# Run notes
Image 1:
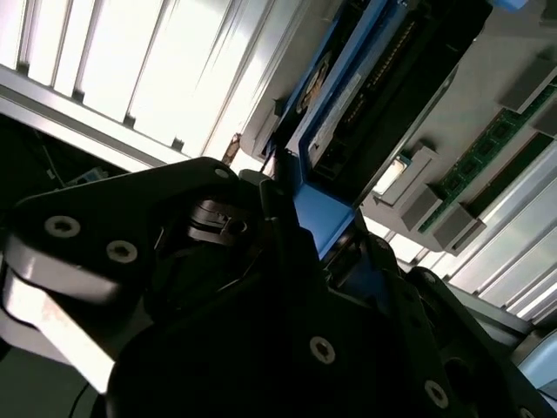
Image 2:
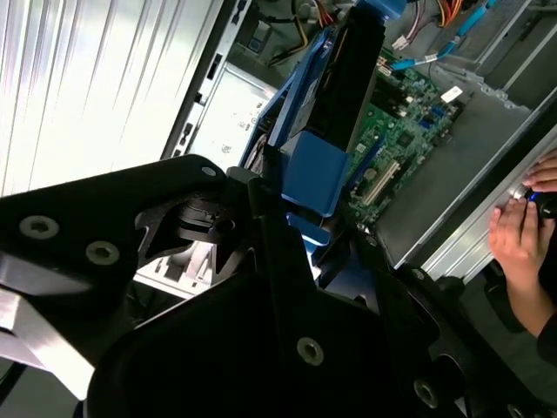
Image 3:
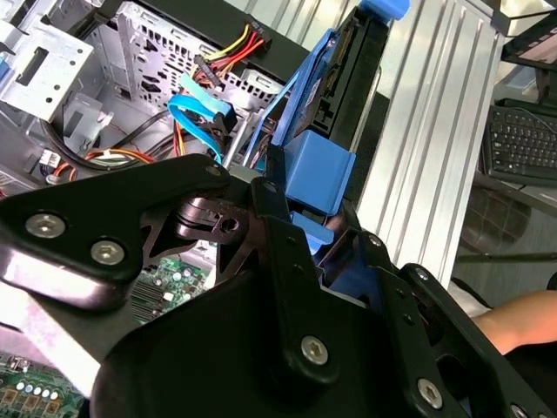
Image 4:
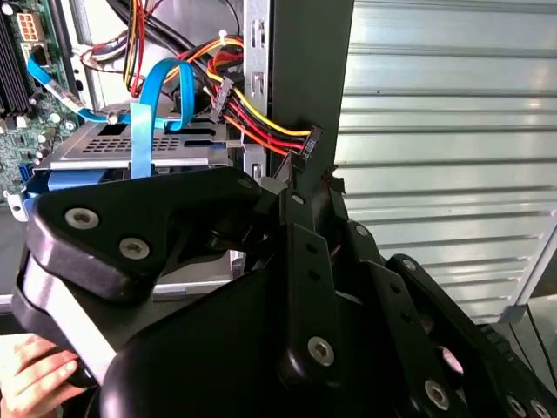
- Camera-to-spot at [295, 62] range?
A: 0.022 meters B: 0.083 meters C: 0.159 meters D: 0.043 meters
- C
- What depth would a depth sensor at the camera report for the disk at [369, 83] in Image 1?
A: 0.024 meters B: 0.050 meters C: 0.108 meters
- C
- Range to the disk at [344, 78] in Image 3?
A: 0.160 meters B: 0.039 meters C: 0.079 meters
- A
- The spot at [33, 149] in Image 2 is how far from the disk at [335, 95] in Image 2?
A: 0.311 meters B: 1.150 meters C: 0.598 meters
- C
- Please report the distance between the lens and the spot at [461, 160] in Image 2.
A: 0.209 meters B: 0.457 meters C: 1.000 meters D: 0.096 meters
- B
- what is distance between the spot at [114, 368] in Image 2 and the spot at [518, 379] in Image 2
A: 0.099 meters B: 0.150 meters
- A
